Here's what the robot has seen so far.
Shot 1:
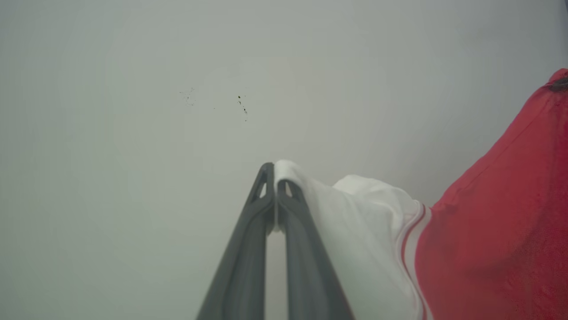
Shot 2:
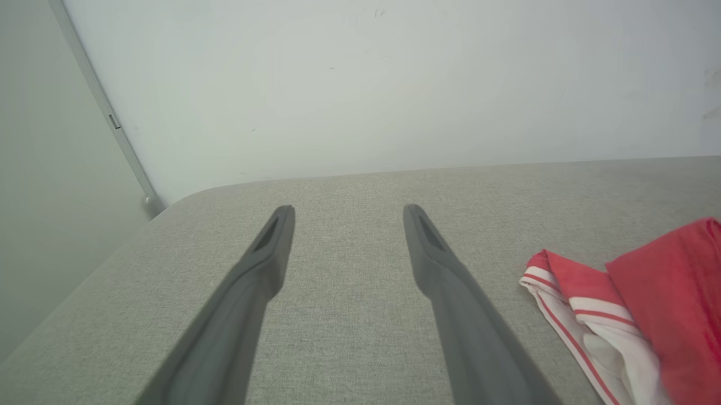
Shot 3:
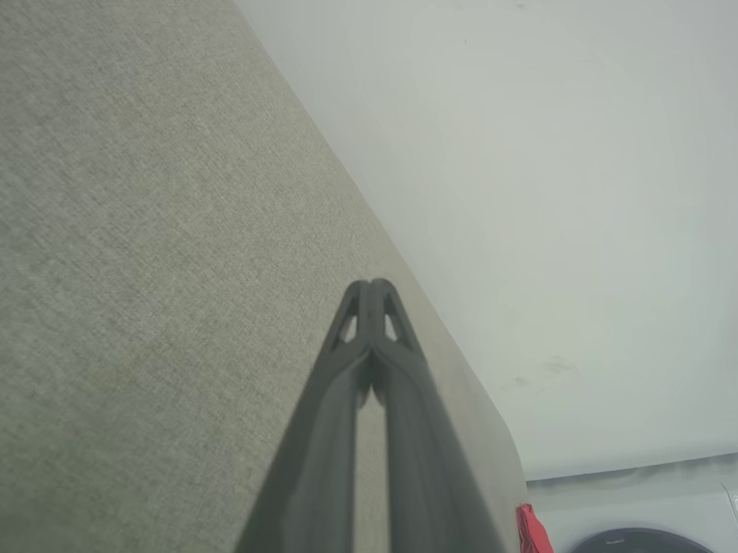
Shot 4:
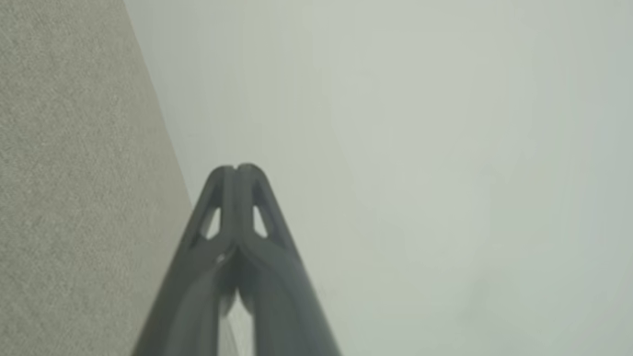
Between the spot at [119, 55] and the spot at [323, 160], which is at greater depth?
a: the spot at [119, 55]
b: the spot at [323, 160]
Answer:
b: the spot at [323, 160]
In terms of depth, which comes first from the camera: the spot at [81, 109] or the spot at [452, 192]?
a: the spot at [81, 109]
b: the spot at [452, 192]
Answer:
a: the spot at [81, 109]
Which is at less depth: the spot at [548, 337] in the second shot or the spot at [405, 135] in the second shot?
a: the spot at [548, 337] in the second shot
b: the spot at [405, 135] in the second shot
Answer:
a: the spot at [548, 337] in the second shot
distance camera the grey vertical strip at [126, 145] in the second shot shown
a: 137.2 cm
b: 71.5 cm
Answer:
b: 71.5 cm
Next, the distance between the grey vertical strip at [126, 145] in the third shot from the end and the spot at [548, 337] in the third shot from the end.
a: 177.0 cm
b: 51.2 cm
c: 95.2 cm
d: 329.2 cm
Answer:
c: 95.2 cm
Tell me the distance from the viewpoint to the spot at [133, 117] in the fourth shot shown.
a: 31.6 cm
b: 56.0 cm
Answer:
a: 31.6 cm
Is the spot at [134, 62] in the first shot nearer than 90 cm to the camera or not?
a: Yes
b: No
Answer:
a: Yes
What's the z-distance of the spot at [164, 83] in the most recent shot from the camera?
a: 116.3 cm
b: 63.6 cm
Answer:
b: 63.6 cm
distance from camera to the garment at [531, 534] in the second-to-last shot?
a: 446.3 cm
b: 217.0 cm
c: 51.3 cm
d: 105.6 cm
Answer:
c: 51.3 cm
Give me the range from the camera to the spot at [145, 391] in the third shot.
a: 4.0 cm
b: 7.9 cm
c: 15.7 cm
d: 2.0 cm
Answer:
c: 15.7 cm
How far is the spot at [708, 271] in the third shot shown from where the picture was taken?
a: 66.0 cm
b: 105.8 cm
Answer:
a: 66.0 cm
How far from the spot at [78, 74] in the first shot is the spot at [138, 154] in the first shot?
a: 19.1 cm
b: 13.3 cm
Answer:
a: 19.1 cm
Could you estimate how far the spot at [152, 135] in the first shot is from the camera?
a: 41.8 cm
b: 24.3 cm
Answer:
a: 41.8 cm
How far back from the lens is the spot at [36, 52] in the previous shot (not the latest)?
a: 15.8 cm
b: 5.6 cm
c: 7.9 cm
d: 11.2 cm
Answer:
a: 15.8 cm
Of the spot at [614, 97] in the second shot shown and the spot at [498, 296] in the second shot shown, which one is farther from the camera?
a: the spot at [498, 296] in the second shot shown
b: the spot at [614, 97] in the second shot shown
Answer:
b: the spot at [614, 97] in the second shot shown
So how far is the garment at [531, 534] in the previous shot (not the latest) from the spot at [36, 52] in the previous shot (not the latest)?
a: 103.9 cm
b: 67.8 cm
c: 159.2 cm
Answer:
b: 67.8 cm
